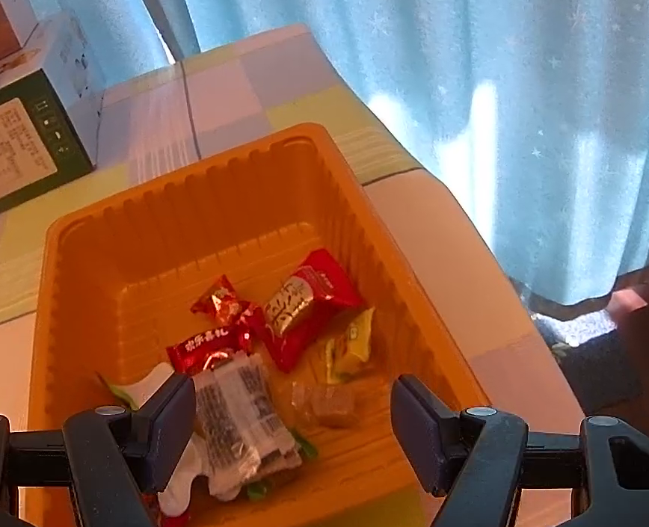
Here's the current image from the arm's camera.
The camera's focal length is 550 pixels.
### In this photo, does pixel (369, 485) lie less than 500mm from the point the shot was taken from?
Yes

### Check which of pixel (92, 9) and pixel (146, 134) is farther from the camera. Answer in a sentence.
Pixel (92, 9) is more distant.

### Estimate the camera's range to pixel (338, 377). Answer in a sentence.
It's about 314mm away.

